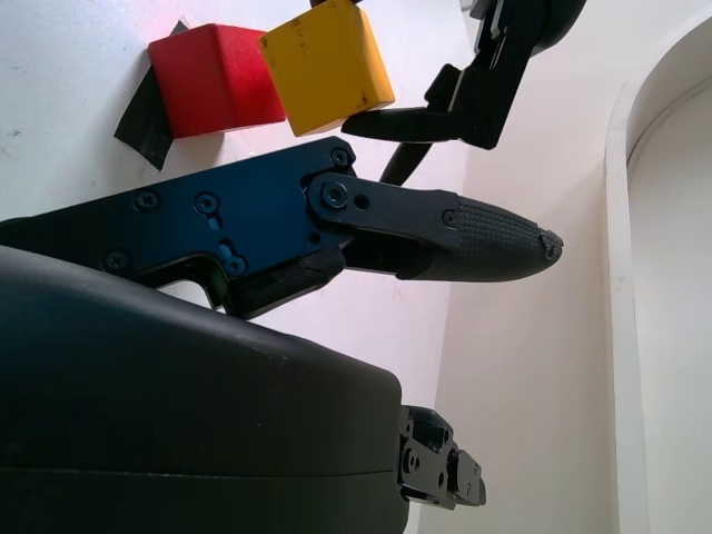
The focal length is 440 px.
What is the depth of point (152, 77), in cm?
22.3
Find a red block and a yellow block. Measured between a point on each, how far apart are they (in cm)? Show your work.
Red block: pixel (211, 69), depth ≈ 20.7 cm
Yellow block: pixel (323, 56), depth ≈ 19.0 cm
Offset in the image plane ≈ 5.5 cm
Depth offset = 20.7 - 19.0 = 1.7 cm
Distance = sqrt(offset in the image plane^2 + depth offset^2) = sqrt(5.5^2 + 1.7^2) = 5.8 cm
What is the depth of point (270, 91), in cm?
22.5
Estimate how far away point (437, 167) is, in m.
0.595
